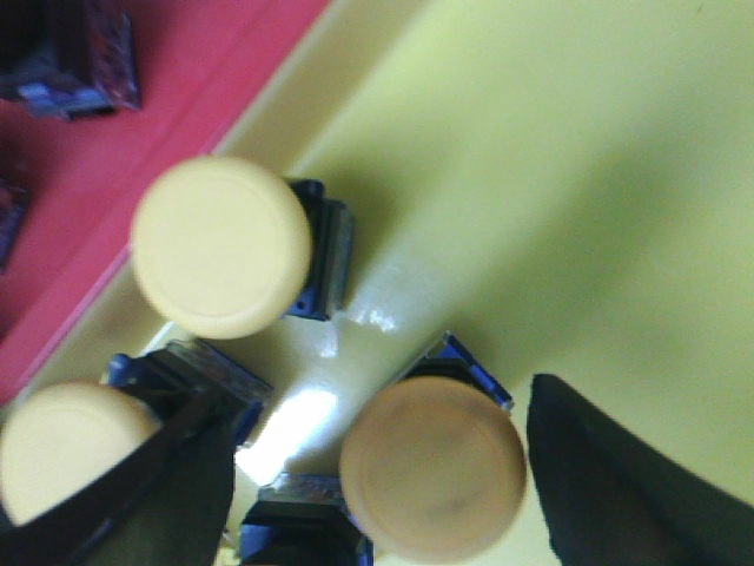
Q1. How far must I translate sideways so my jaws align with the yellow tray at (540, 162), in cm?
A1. 5 to the right

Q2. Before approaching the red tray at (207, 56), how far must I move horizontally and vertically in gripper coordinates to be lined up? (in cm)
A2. 6 to the left, then 7 up

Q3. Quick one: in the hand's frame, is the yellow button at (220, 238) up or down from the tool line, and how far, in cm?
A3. 3 up

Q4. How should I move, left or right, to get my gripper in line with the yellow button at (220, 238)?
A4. left

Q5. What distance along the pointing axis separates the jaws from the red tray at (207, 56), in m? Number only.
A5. 0.11

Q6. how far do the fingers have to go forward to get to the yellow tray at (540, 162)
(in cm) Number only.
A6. 9

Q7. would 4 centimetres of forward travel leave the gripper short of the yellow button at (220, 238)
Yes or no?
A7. No.

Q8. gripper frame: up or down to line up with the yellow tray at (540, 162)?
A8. up

